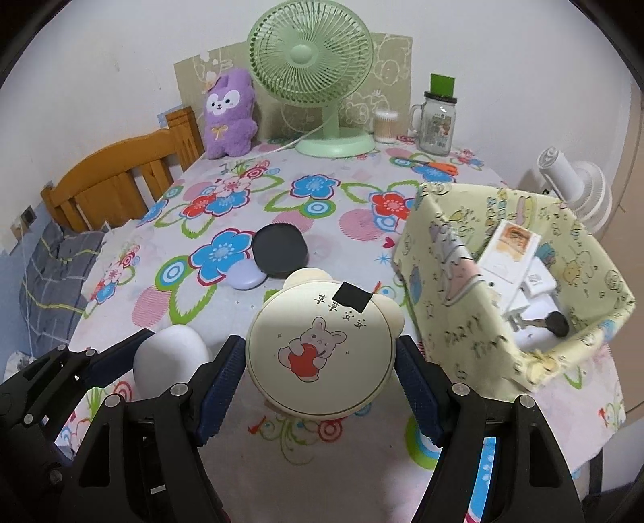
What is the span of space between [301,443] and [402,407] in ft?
0.251

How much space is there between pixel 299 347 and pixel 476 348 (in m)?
0.088

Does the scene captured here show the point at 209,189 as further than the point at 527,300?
Yes

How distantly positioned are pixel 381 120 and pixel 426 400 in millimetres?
561

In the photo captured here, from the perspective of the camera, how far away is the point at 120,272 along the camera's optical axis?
27.2 centimetres

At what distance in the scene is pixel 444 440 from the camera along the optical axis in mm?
57

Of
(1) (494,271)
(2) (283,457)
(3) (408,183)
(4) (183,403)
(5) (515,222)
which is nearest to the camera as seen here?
(4) (183,403)

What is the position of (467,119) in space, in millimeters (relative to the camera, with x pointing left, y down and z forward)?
(-397, -422, 483)

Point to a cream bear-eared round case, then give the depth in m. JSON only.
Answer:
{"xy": [320, 354], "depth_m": 0.111}

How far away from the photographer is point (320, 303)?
0.126m

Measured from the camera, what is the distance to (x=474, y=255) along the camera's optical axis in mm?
212

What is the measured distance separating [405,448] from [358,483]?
0.041 meters

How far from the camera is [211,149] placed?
488 millimetres

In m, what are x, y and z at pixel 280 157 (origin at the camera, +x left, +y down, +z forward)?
(0.081, -0.245, 0.468)

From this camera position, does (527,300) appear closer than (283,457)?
No

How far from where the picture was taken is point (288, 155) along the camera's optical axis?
469 mm

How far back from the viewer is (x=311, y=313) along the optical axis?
123 millimetres

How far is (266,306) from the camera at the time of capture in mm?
126
